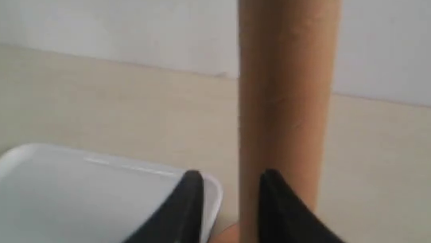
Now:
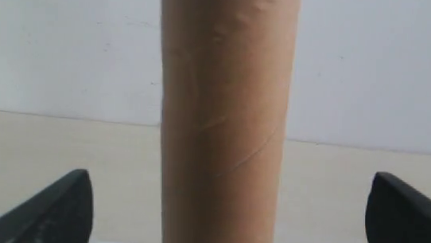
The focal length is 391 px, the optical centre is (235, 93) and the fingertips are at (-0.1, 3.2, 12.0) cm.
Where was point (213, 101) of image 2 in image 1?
[275, 85]
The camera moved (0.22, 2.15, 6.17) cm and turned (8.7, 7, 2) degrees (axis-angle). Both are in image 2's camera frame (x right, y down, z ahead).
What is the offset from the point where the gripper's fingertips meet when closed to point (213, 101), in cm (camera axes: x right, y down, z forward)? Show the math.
Same point in image 1: (275, 85)
Lens distortion: small
Corrected for the turn = (275, 85) rotated by (-8.7, -7, -2) degrees = (228, 144)
Parallax in y = 144 - 101 = 43 px
Pixels from centre = 144 - 93 = 51 px
Depth = (focal length * move down - pixels from centre * move ahead) / parallax = (391 * 2.15 - 51 * 6.17) / 43 = (840.65 - 314.67) / 43 = 525.98 / 43 = 12.2 cm
Right of the camera = (x - centre x) * depth / focal length = (213 - 235) * 12.2 / 391 = -0.7 cm
Down from the camera = (y - centre y) * depth / focal length = (101 - 93) * 12.2 / 391 = 0.2 cm
Offset = (right, down, depth) - fingertips = (-0.7, 0.2, 12.2) - (-0.1, 3.2, 12.0) = (-0.6, -3.0, 0.2) cm
Between the fingers? no
